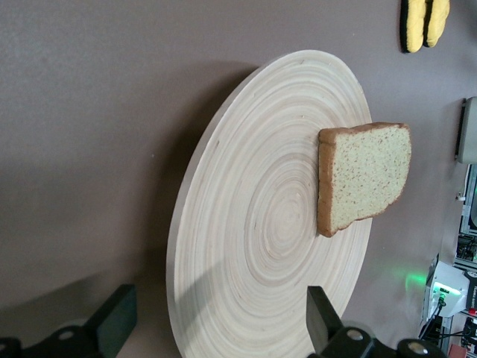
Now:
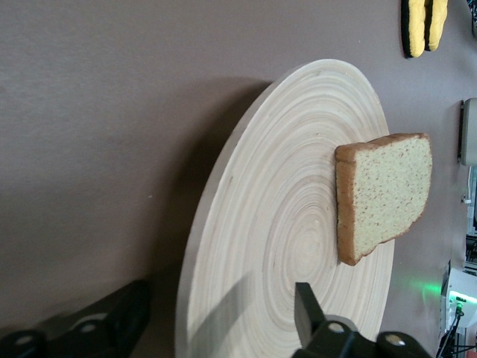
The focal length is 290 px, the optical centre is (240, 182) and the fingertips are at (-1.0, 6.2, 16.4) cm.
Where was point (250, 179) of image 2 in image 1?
[235, 147]
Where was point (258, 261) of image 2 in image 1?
[241, 220]
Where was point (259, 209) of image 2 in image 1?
[244, 175]
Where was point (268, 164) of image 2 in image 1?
[253, 137]
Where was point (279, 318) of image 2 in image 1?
[257, 272]
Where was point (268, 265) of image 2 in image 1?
[250, 225]
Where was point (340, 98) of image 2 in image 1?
[324, 85]
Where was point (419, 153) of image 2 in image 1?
[399, 141]
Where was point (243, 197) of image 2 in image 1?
[229, 161]
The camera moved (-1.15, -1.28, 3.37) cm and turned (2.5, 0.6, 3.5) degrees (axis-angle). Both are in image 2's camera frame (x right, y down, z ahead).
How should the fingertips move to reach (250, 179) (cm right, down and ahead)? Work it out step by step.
In image 1: (235, 147)
Lens distortion: small
Without the rotation = (235, 147) rotated by (-2.5, -0.6, -3.5) degrees = (230, 160)
Disparity in x = 230 - 250 = -20 px
Pixels from centre = 230 - 240 = -10 px
Depth = (focal length · move right - pixels from centre · move ahead) / disparity = (290 · (-1.15) - (-10) · 3.37) / (-20) = (-333.5 - (-33.7)) / (-20) = -299.8 / (-20) = 15.0 cm
Right of the camera = (x - centre x) · depth / focal length = (250 - 240) · 15.0 / 290 = 0.5 cm
Down from the camera = (y - centre y) · depth / focal length = (179 - 182) · 15.0 / 290 = -0.2 cm
Offset = (right, down, depth) - fingertips = (0.5, -0.2, 15.0) - (-1.0, 6.2, 16.4) = (1.5, -6.4, -1.4) cm
Between the fingers? no
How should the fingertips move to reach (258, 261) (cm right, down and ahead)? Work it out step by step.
In image 1: (241, 220)
Lens distortion: small
Without the rotation = (241, 220) rotated by (-2.5, -0.6, -3.5) degrees = (241, 233)
Disparity in y = 233 - 261 = -28 px
Pixels from centre = 233 - 182 = 51 px
Depth = (focal length · move down - pixels from centre · move ahead) / disparity = (290 · (-1.28) - 51 · 3.37) / (-28) = (-371.2 - 171.87) / (-28) = -543.07 / (-28) = 19.4 cm
Right of the camera = (x - centre x) · depth / focal length = (258 - 240) · 19.4 / 290 = 1.2 cm
Down from the camera = (y - centre y) · depth / focal length = (261 - 182) · 19.4 / 290 = 5.3 cm
Offset = (right, down, depth) - fingertips = (1.2, 5.3, 19.4) - (-1.0, 6.2, 16.4) = (2.2, -0.9, 3.0) cm
Between the fingers? no
